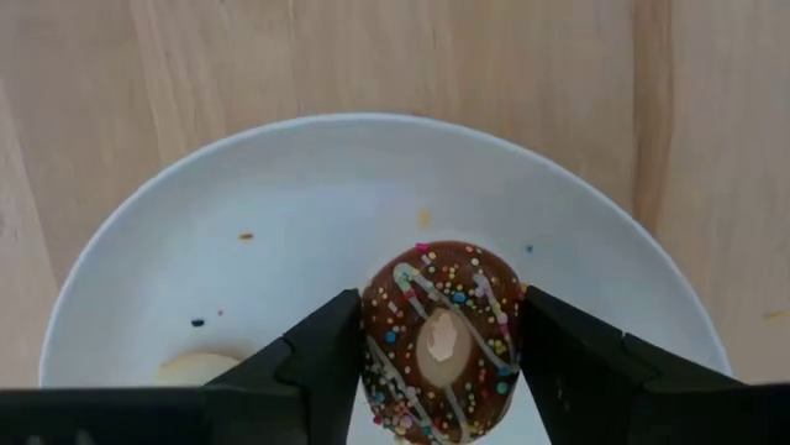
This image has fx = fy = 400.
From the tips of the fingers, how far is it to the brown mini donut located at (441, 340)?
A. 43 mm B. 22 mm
B.
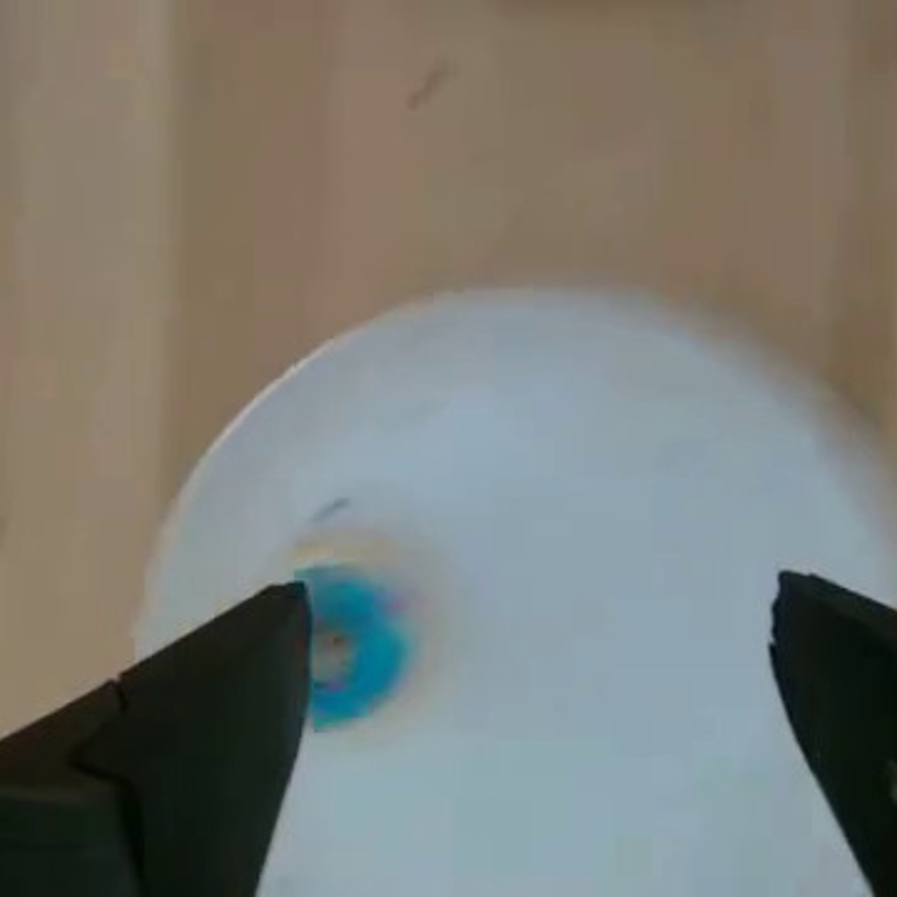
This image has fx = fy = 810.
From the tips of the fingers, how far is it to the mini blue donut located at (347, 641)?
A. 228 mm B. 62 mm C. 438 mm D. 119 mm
D.
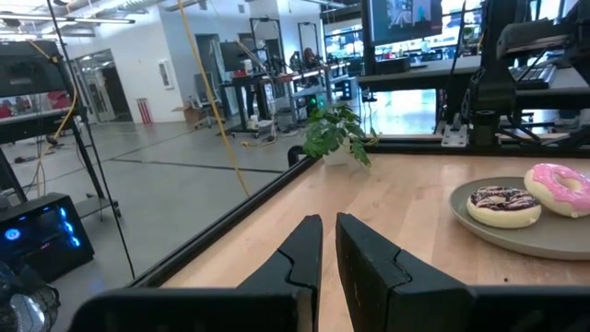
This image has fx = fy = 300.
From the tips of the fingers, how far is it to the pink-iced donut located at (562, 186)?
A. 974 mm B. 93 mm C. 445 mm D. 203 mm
C.
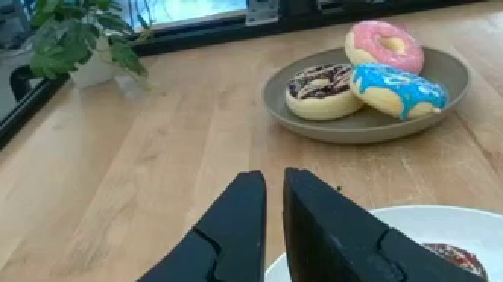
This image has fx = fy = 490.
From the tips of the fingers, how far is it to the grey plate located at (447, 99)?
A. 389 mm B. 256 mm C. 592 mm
A.
